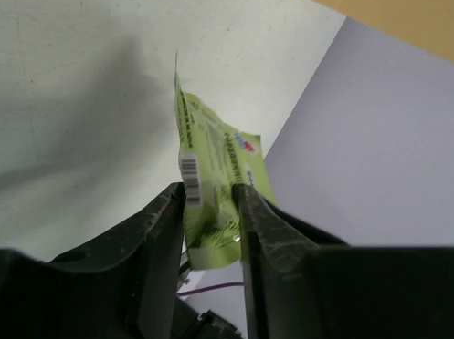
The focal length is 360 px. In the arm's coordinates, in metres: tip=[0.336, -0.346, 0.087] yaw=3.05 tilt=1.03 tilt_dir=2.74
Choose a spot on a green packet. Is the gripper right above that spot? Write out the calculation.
Green packet: at (219, 157)
Where the gripper would land: (94, 118)
Offset right in the image ≈ 0.018 m
Offset up in the image ≈ -0.010 m
Image right, in the arm's axes = (cos(yaw), sin(yaw)) = (cos(3.05), sin(3.05)) = (-0.996, 0.091)
Image up, in the arm's axes = (-sin(yaw), cos(yaw)) = (-0.091, -0.996)
Move = offset right × image right + offset up × image up = 0.018 × (-0.996, 0.091) + (-0.010) × (-0.091, -0.996) = (-0.017, 0.012) m
Target = tip + move = (0.336, -0.346) + (-0.017, 0.012) = (0.319, -0.334) m
Distance to move = √((-0.017)² + 0.012²) = 0.021 m
Lined up (within 0.02 m)? 0.021 ≥ 0.02, so no
